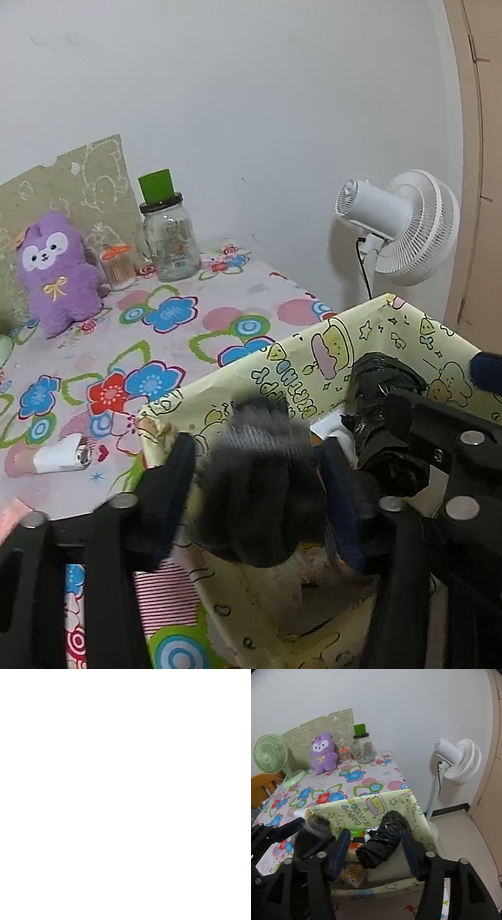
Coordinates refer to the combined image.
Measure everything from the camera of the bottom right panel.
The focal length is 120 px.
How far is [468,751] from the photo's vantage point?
1.424 feet

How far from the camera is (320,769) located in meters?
0.534

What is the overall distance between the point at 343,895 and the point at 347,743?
67.2cm

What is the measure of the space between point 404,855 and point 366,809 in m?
0.105

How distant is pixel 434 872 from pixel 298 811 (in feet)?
1.303

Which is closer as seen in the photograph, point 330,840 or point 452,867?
point 452,867

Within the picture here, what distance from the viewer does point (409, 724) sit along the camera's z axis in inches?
22.56

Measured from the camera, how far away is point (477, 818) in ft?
2.952

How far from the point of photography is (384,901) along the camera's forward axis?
0.137m

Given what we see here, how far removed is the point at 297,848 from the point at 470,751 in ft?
2.281

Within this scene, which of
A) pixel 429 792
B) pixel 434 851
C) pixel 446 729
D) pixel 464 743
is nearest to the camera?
pixel 434 851

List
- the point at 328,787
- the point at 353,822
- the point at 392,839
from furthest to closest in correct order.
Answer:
the point at 328,787
the point at 353,822
the point at 392,839

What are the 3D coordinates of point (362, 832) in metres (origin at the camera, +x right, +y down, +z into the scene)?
(-0.027, 0.074, 0.226)

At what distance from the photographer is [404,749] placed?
664 millimetres

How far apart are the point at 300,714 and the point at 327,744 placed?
0.911 feet

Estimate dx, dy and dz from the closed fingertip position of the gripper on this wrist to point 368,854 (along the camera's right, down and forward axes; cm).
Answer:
(-1.1, 3.5, 1.4)

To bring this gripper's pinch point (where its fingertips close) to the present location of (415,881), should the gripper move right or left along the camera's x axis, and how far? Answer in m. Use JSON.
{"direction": "right", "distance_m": 0.039}

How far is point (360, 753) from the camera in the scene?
518 millimetres

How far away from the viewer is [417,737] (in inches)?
24.37

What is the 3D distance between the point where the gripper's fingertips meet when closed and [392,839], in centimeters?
5.5

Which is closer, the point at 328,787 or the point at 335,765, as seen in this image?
the point at 328,787

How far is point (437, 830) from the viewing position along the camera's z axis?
0.972m

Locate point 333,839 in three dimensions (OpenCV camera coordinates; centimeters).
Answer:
(-5.3, 5.5, 13.1)

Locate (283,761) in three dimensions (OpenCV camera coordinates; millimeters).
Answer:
(-448, -165, 429)

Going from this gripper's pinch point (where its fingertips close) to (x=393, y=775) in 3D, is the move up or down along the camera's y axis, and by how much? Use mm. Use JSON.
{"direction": "up", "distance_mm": 113}

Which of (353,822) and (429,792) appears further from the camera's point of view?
(429,792)

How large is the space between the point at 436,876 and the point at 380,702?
68.6cm
